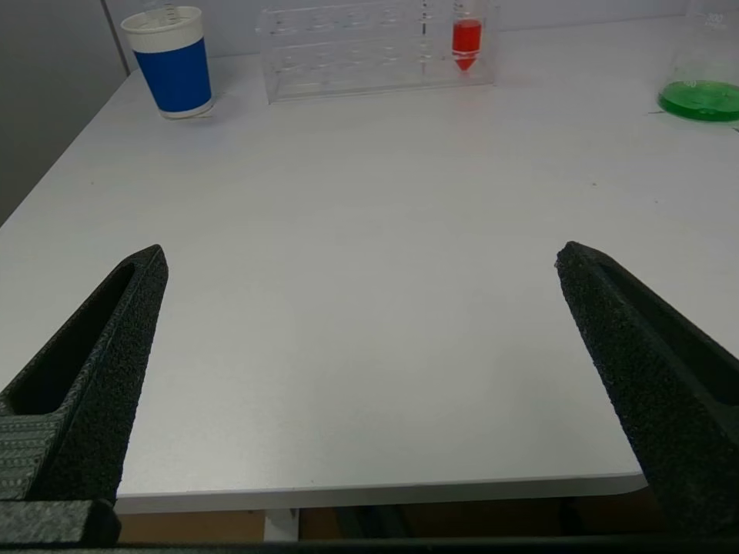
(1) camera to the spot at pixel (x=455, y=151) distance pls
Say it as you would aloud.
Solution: Forty-two centimetres
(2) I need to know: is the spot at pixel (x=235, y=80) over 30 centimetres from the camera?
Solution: Yes
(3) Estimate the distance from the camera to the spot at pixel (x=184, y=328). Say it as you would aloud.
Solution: Twenty-nine centimetres
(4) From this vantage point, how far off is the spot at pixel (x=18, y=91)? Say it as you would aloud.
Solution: Seventy-two centimetres
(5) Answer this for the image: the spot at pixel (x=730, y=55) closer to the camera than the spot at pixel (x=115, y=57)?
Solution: Yes
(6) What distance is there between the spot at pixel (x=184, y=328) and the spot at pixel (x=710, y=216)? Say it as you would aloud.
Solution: Thirty-four centimetres
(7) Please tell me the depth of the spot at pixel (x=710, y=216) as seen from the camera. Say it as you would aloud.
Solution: Thirty-four centimetres
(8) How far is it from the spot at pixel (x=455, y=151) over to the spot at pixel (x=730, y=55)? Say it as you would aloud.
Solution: Twenty-three centimetres
